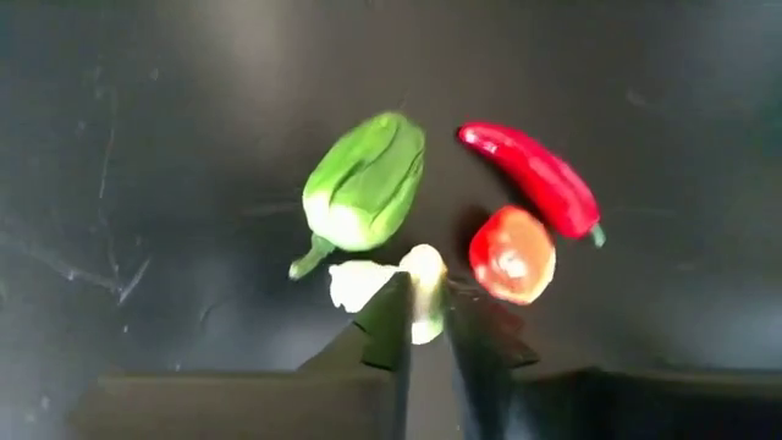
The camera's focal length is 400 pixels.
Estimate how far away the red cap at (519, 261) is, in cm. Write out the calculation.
Actual span: about 2.4 cm
Edges: (481, 228), (546, 285)
Apparent span = sqrt((546 - 481)^2 + (285 - 228)^2) = 86 px
Distance from the camera = focal length * actual span / apparent span = 400 * 2.4 / 86 = 11.2 cm
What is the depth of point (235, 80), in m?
0.10
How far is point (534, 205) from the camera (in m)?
0.13
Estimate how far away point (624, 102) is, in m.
0.14
